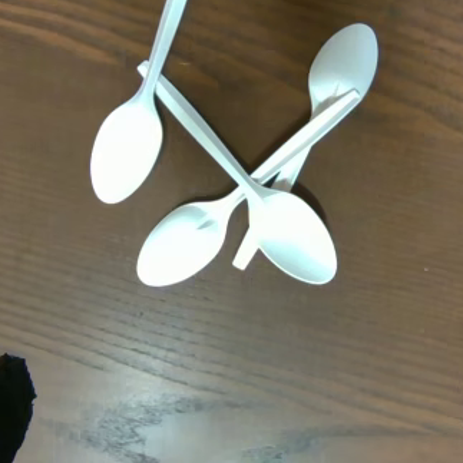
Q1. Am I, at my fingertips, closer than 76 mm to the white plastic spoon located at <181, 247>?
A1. No

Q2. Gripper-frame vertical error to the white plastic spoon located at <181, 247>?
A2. 64 mm down

